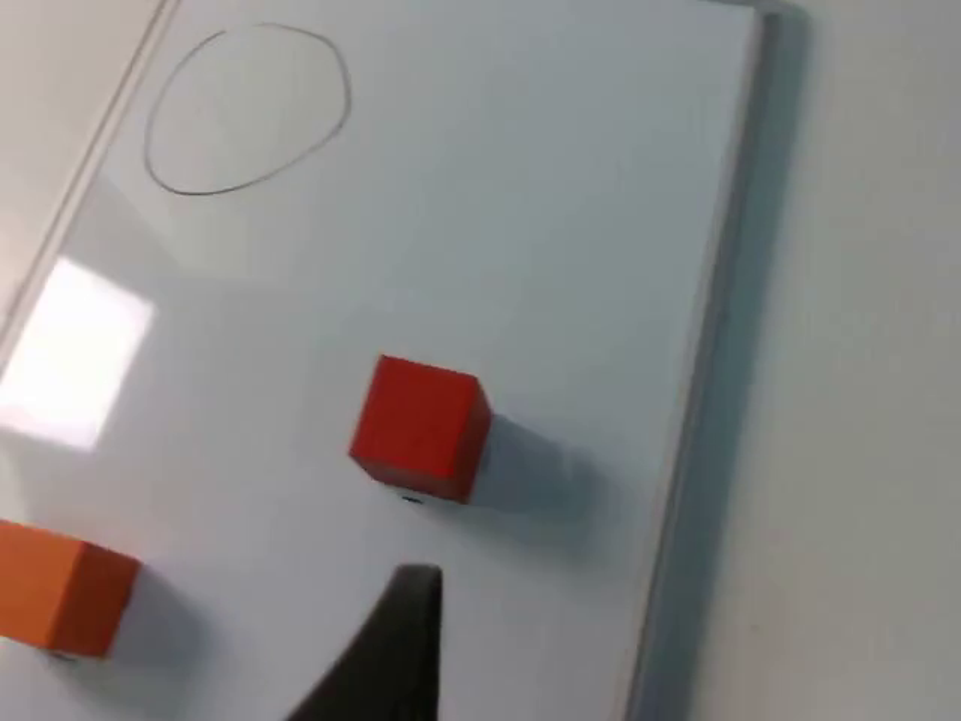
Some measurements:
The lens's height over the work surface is 0.434 m.
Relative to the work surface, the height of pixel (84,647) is 0.016 m.
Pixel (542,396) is 0.000 m above the work surface.
